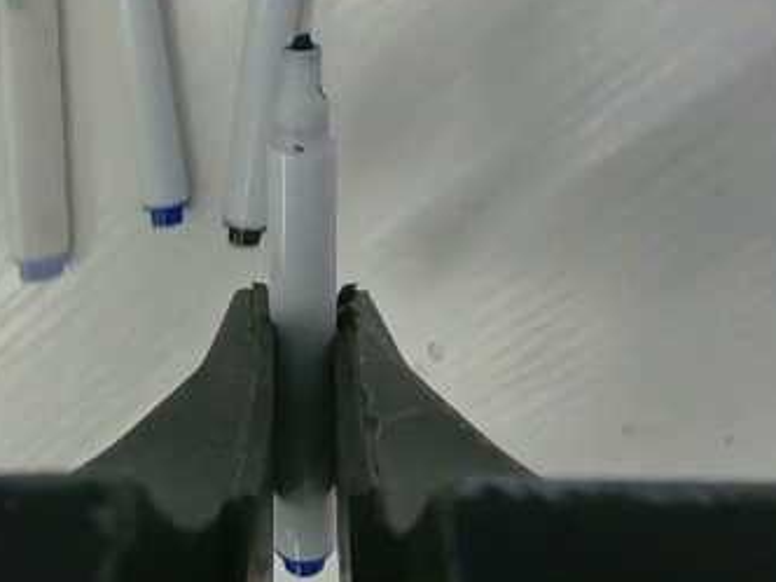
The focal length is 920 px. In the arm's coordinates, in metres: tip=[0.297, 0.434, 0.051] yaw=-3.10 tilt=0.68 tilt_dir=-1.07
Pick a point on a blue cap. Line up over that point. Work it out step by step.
Blue cap: at (38, 267)
Spot straight below the gripper: (372, 236)
Offset right in the image ≈ -0.077 m
Offset up in the image ≈ -0.014 m
Image right, in the arm's axes = (cos(yaw), sin(yaw)) = (cos(-3.10), sin(-3.10)) = (-0.999, -0.042)
Image up, in the arm's axes = (-sin(yaw), cos(yaw)) = (0.042, -0.999)
Move = offset right × image right + offset up × image up = -0.077 × (-0.999, -0.042) + (-0.014) × (0.042, -0.999) = (0.076, 0.017) m
Goal = tip + move = (0.297, 0.434) + (0.076, 0.017) = (0.373, 0.451) m
Length of the move = √(0.076² + 0.017²) = 0.078 m
Lined up to begin with (within 0.02 m)? 0.078 ≥ 0.02, so no
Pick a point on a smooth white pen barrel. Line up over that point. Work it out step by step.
Smooth white pen barrel: at (305, 150)
Spot straight below the gripper: (372, 236)
Offset right in the image ≈ 0.009 m (measured in the arm's xy plane; from this camera angle, the point appears left of the landing spot)
Offset up in the image ≈ 0.033 m
Image right, in the arm's axes = (cos(yaw), sin(yaw)) = (cos(-3.10), sin(-3.10)) = (-0.999, -0.042)
Image up, in the arm's axes = (-sin(yaw), cos(yaw)) = (0.042, -0.999)
Move = offset right × image right + offset up × image up = 0.009 × (-0.999, -0.042) + 0.033 × (0.042, -0.999) = (-0.008, -0.033) m
Goal = tip + move = (0.297, 0.434) + (-0.008, -0.033) = (0.289, 0.401) m
Length of the move = √((-0.008)² + (-0.033)²) = 0.034 m
Lined up to begin with (within 0.02 m)? 0.034 ≥ 0.02, so no
